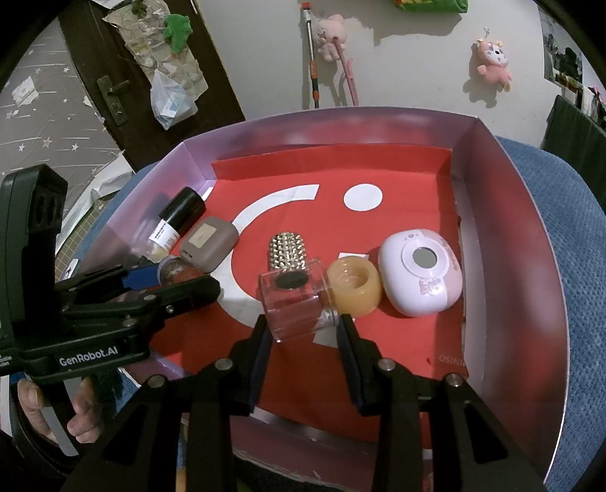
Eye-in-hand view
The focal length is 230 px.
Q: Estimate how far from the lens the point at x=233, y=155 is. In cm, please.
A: 23.3 centimeters
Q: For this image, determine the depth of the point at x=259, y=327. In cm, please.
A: 10.5 centimeters
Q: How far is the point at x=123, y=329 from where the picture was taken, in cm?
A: 7.5 centimeters
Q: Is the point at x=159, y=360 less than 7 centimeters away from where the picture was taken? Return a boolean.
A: False
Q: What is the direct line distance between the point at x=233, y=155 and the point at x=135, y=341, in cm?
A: 21.9 centimeters
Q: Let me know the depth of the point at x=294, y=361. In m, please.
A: 0.123 meters
